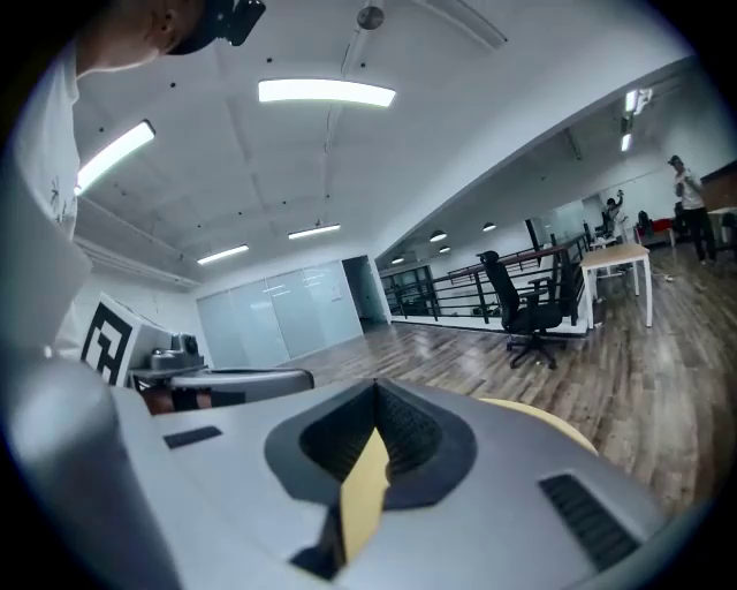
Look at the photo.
Can you tell me whether point column 302, row 388 or point column 399, row 148 is closer to the camera?
Answer:
Point column 302, row 388.
Going by depth from the camera, is point column 309, row 272 the nearer one relative to point column 244, row 153? Reply YES or NO.
Answer:
NO.
What's the depth to point column 225, row 294? I need it in metres. Round it.
Answer:
4.0 m.
